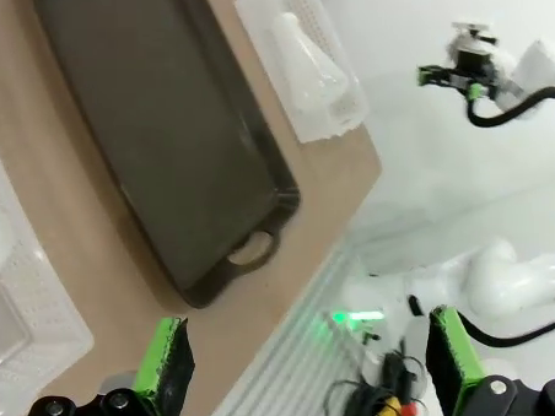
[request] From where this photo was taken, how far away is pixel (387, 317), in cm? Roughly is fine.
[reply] 96 cm
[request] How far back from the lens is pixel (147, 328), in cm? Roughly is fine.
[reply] 41 cm
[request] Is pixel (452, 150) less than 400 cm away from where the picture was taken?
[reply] yes
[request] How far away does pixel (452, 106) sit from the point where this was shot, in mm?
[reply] 1543 mm
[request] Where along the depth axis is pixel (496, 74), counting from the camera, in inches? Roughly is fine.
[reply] 29 in
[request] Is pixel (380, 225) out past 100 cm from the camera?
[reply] yes
